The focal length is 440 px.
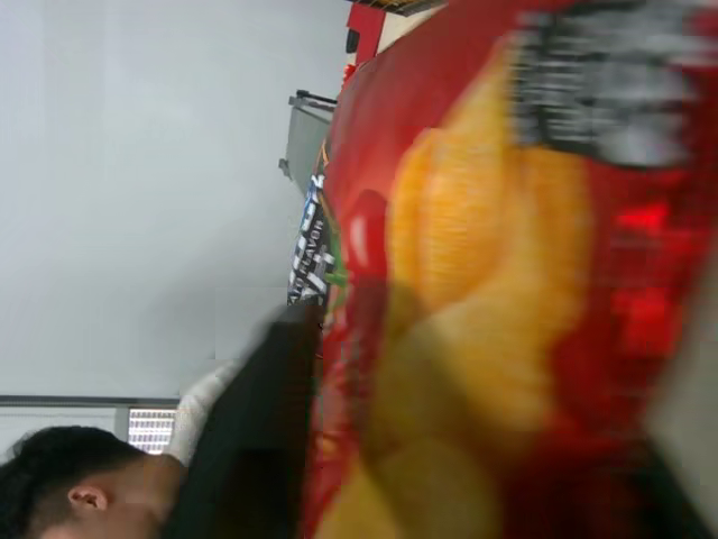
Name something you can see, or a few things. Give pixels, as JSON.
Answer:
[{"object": "bag", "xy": [482, 281]}]

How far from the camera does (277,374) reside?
0.227 ft

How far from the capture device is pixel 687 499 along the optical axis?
6.4cm
